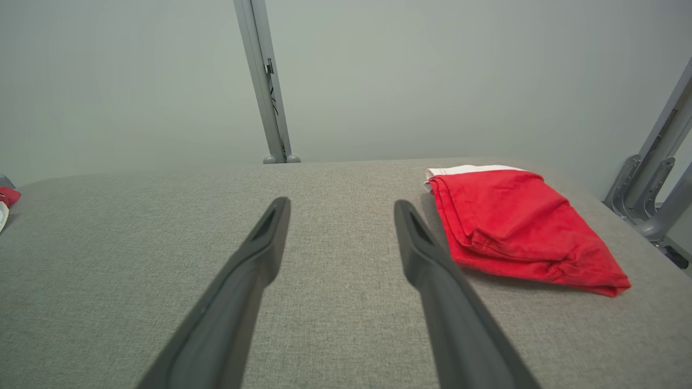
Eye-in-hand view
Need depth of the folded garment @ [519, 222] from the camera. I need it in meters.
That's 0.241 meters.
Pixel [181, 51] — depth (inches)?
24.3 inches, roughly.
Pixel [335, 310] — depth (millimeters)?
224 millimeters.
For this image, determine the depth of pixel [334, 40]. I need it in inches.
23.4 inches, roughly.
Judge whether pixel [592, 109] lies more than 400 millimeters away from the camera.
yes
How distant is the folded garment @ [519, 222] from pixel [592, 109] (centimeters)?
Around 66.1 centimeters.
